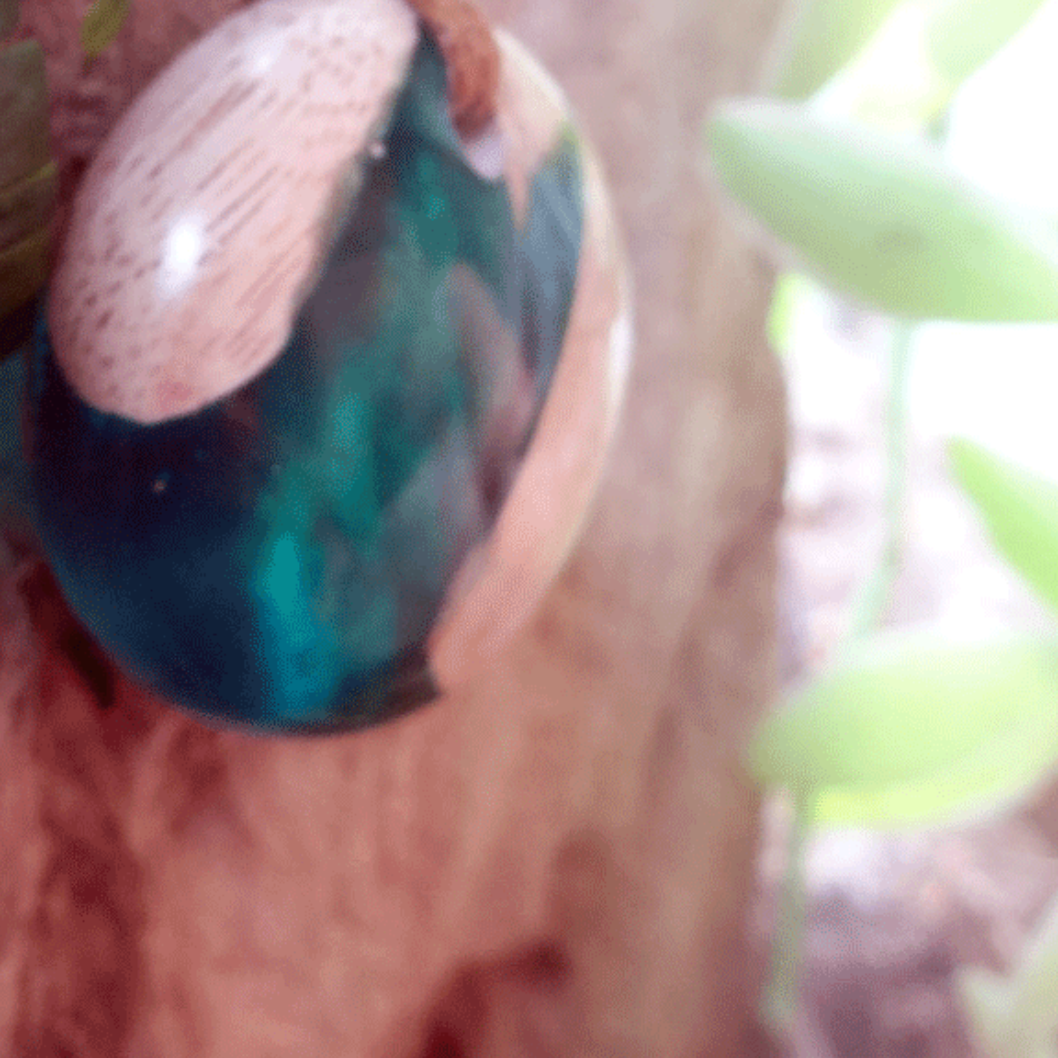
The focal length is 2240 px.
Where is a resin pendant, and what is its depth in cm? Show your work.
Pixel: (316, 366)
Opposite edges: (239, 719), (399, 2)
Apparent span = √((399 − 239)² + (719 − 2)²) = 735 px
Real span ≈ 3.8 cm
Depth = focal length × real span ÷ apparent span = 2240 × 3.8 ÷ 735 = 11.6 cm
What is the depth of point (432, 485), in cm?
11.4
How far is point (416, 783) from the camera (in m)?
0.16
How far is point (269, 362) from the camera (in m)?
0.11
